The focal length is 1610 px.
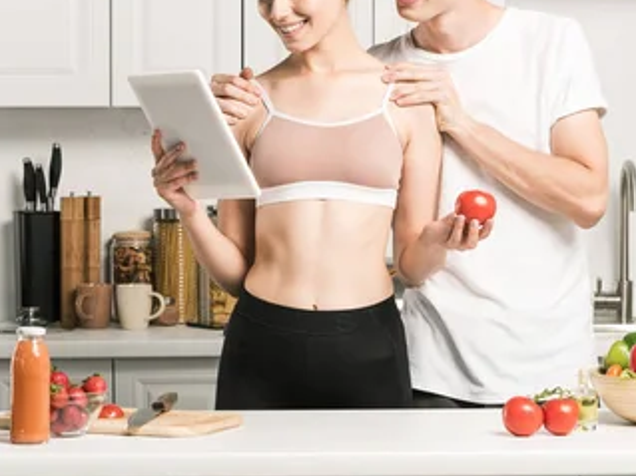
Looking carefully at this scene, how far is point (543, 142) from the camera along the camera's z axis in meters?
3.10

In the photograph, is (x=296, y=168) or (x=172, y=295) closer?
(x=296, y=168)

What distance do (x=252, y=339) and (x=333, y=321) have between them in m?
0.16

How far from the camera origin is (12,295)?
4760 mm

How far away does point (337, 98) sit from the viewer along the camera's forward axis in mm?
2976

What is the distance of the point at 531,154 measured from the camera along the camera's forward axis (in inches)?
118

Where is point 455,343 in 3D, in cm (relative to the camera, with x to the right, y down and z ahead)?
(26, 20, 309)

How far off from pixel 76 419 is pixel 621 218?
2.58 metres

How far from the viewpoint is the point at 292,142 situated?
2.94 meters

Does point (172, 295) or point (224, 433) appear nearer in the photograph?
point (224, 433)

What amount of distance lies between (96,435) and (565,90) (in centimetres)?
112

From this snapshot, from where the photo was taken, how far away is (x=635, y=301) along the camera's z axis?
489 centimetres

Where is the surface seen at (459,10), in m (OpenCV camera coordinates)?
(0.27, -0.43, 3.09)

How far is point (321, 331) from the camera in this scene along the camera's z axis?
9.60ft

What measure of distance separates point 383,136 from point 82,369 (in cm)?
153

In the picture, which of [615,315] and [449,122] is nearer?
[449,122]

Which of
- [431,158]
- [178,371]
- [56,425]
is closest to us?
[56,425]

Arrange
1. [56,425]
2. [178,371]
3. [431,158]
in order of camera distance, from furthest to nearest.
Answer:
[178,371]
[431,158]
[56,425]

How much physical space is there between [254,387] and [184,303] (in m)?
1.60

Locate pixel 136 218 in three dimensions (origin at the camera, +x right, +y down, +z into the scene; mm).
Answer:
(-539, -59, 4779)

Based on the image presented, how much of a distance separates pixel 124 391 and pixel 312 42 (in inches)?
60.9

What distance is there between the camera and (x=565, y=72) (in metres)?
3.06

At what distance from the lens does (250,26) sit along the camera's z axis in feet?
14.4
